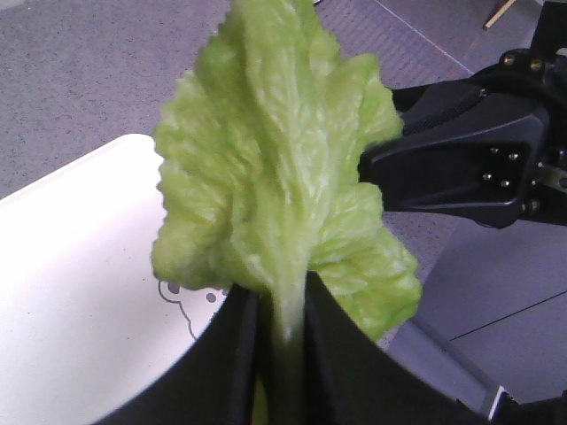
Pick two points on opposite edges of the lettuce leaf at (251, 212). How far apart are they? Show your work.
Physical size ~ 6.4 cm
Endpoints: (164, 222), (380, 198)
Size in the image = sqrt((380 - 164)**2 + (222 - 198)**2) = 217 px
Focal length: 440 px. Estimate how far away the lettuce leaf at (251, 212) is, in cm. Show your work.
Distance from the camera = focal length * physical size / size in the image = 440 * 6.4 / 217 = 13.0 cm
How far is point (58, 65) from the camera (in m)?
0.56
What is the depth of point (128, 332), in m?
0.40
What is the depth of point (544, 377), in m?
1.27
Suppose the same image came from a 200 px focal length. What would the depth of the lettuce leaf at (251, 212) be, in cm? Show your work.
Distance from the camera = focal length * physical size / size in the image = 200 * 6.4 / 217 = 5.9 cm
